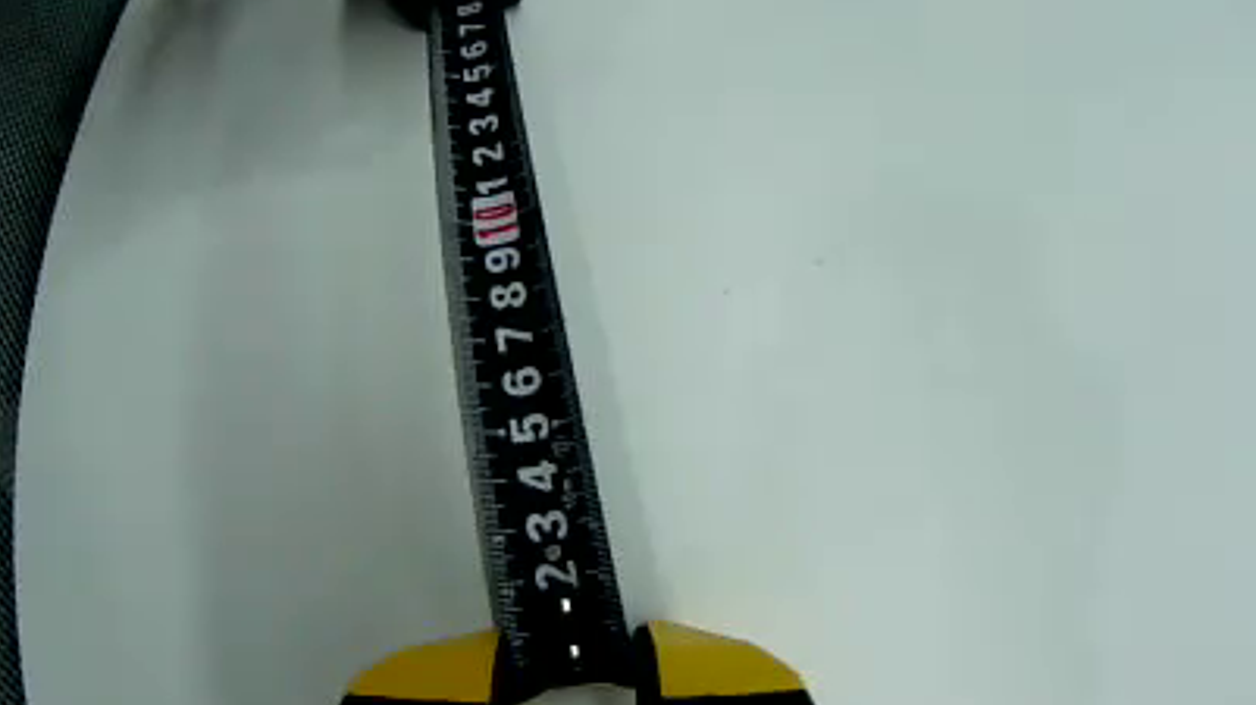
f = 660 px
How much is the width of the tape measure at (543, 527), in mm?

23

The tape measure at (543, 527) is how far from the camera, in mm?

120

